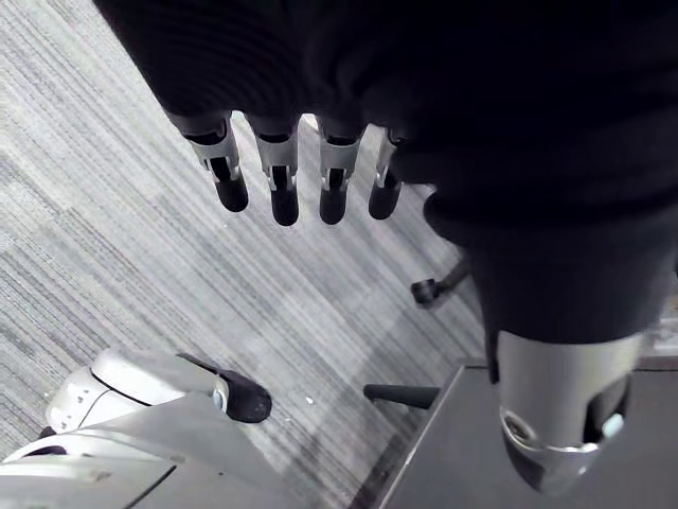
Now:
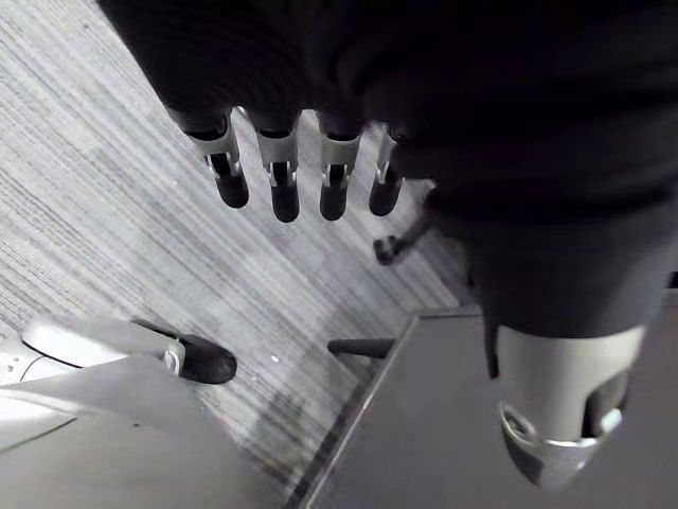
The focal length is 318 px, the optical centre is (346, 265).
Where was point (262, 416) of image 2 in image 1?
[293, 460]
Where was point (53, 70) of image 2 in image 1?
[128, 126]
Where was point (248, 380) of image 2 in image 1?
[282, 421]
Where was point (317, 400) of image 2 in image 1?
[351, 448]
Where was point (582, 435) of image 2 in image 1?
on the gripper
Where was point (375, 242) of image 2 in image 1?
[413, 284]
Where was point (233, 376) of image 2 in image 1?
[268, 416]
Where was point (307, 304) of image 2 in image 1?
[343, 345]
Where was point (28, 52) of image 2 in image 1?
[107, 110]
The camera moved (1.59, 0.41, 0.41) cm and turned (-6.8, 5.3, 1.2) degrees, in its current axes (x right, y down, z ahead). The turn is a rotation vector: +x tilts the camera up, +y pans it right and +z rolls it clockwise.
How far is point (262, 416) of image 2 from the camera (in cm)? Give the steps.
In image 1: (293, 460)
Lens distortion: small
With the camera's turn undone = (293, 460) rotated by (6.8, -5.3, -1.2) degrees = (270, 416)
Shift in x = 270 - 262 = 8 px, too small to triangulate
Depth by eye ~ 58.5 cm
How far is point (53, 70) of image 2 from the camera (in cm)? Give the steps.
In image 1: (128, 126)
Lens distortion: small
With the camera's turn undone = (128, 126) rotated by (6.8, -5.3, -1.2) degrees = (61, 71)
Shift in x = 61 - 53 = 8 px, too small to triangulate
Depth by eye ~ 48.6 cm
